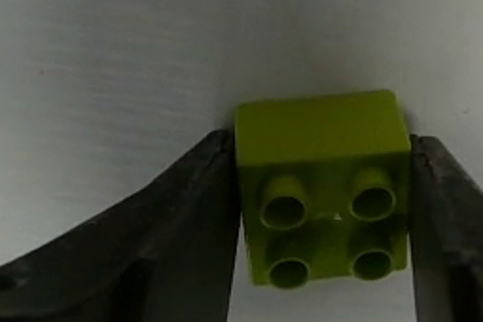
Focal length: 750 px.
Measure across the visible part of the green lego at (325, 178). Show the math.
Real span ≈ 3.5 cm
Opposite edges: (318, 98), (334, 275)
Apparent span = sqrt((334 - 318)^2 + (275 - 98)^2) = 178 px
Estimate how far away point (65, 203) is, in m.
0.15
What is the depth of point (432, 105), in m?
0.15
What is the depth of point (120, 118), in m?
0.14
